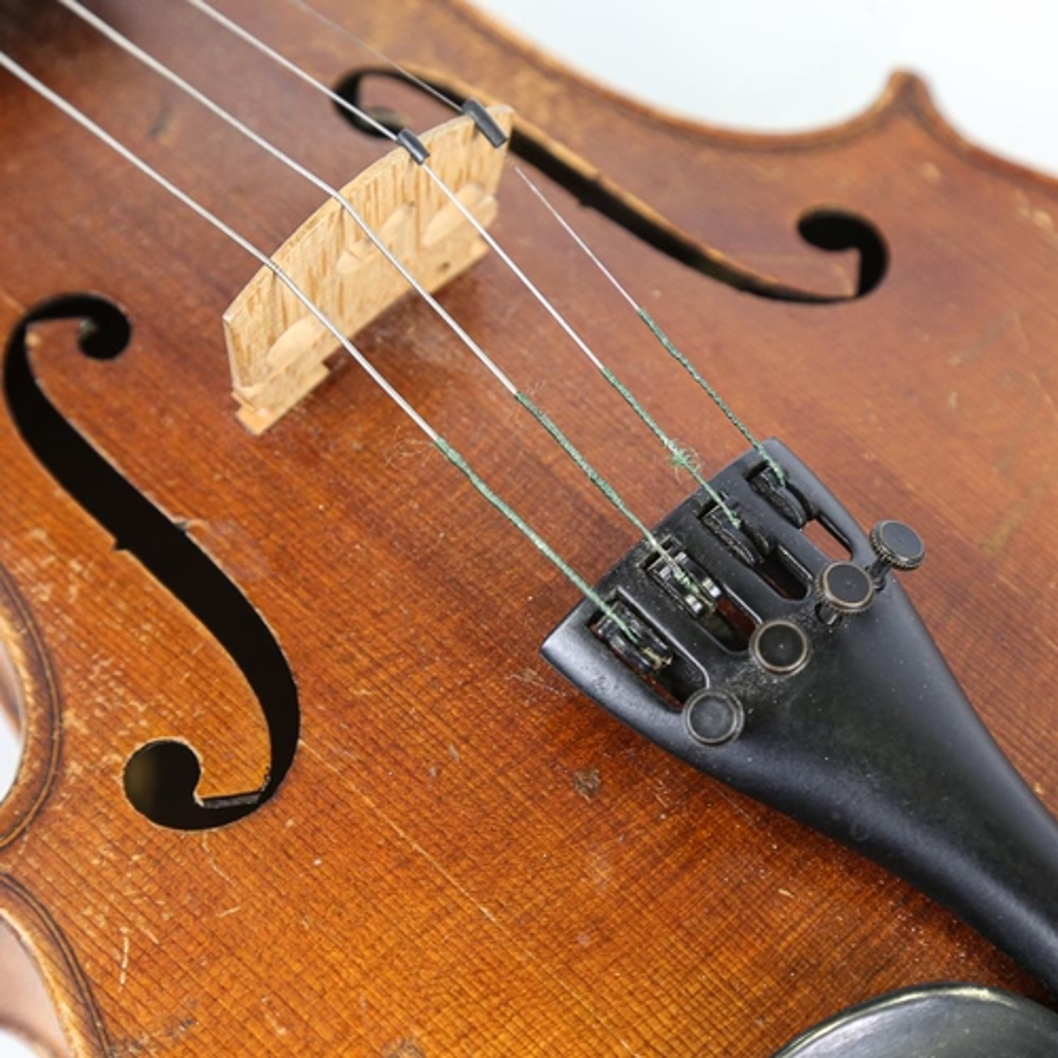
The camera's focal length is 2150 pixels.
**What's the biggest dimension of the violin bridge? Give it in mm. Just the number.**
45

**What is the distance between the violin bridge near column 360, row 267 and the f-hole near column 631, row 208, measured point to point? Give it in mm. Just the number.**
47

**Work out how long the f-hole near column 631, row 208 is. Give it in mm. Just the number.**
75

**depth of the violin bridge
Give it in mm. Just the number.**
246

